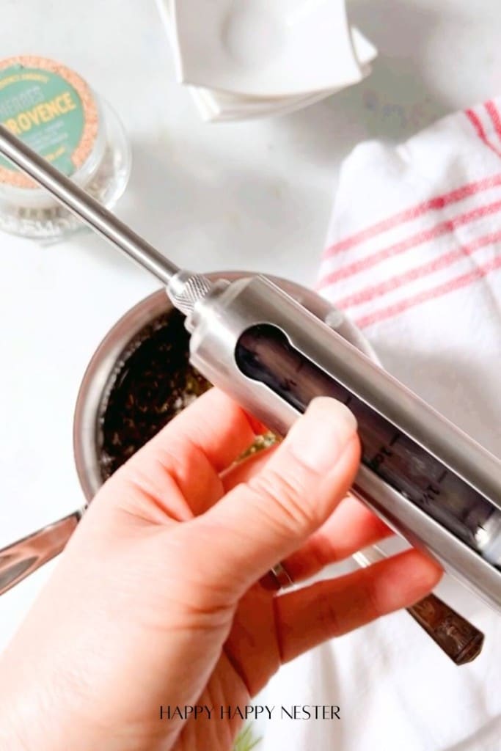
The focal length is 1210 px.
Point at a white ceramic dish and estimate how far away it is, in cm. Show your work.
Position in the image: (274, 105)
Opposite edges: (202, 116), (376, 55)
Size in pixels = sqrt((376 - 202)**2 + (116 - 55)**2) = 184 px
Actual size ~ 8.3 cm
Distance from the camera = focal length * actual size / size in pixels = 1210 * 8.3 / 184 = 54.6 cm
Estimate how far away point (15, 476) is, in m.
0.555
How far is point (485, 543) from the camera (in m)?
0.422
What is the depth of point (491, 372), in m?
0.547
